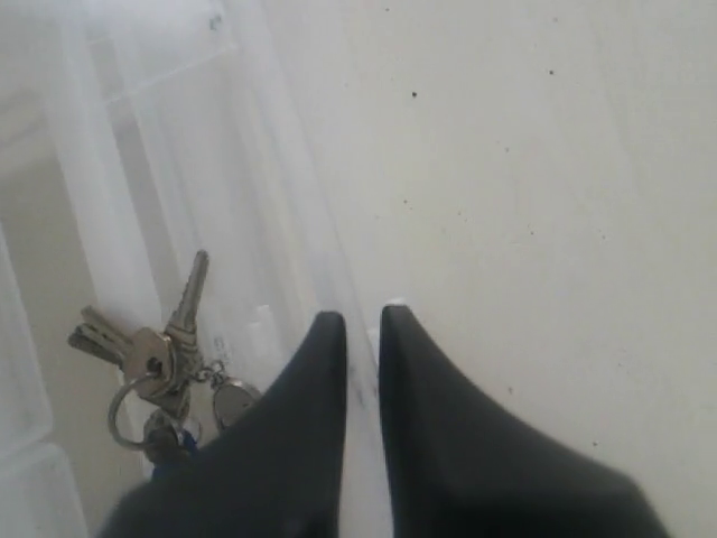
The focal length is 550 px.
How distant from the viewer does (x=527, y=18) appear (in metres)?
0.209

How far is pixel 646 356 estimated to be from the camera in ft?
0.667

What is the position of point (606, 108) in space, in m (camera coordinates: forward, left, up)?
(0.201, -0.091, 0.049)

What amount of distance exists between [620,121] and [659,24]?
0.034 m

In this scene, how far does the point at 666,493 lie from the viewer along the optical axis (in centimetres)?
20.5

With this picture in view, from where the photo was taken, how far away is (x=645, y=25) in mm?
194

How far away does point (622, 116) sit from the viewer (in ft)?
0.655

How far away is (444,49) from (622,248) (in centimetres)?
10.2

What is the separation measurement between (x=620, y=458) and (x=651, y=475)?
12mm

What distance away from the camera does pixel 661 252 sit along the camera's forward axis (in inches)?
7.83

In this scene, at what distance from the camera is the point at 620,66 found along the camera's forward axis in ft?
0.651

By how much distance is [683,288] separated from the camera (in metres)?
0.197

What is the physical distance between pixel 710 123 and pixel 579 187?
0.046m

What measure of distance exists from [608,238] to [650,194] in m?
0.020

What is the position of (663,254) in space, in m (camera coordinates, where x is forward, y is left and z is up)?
(0.199, -0.110, -0.004)

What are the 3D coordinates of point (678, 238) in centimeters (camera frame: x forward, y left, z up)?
(19.7, -11.4, 0.2)

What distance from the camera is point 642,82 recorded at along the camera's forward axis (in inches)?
7.74
